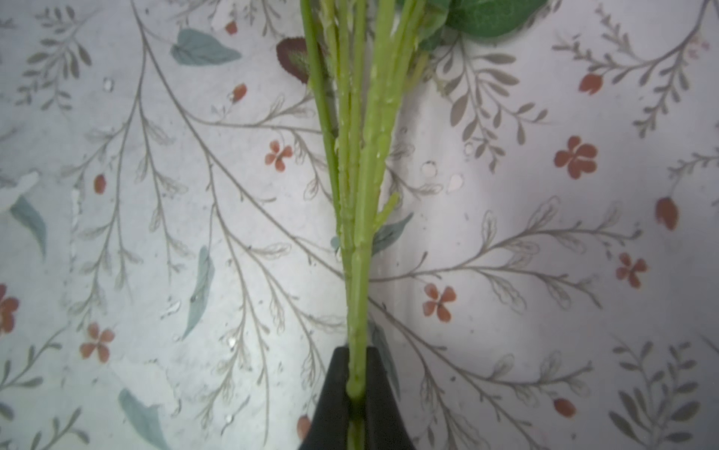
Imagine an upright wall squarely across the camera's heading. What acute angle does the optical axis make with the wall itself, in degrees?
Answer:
approx. 5 degrees
